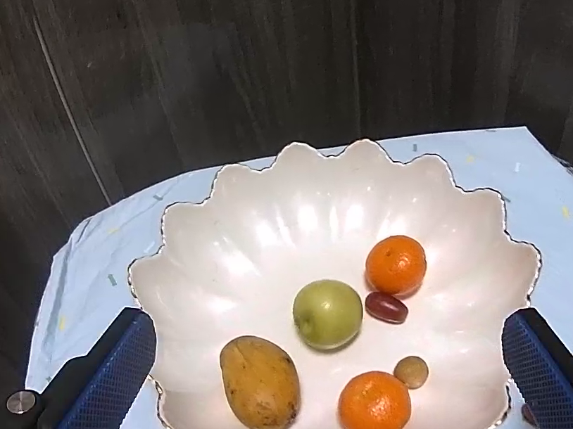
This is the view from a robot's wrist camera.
Q: Before the grasp: does the large round green apple fit within a 10 centimetres grip aperture? (yes/no)
A: yes
Q: Can you tell me whether the large round green apple or the scalloped bowl is closer to the camera?
A: That would be the large round green apple.
Q: Estimate how far the scalloped bowl at (x=234, y=259) lies from the large round green apple at (x=327, y=306) in the physical scene. [centimetres]
A: I get 10.7 centimetres.
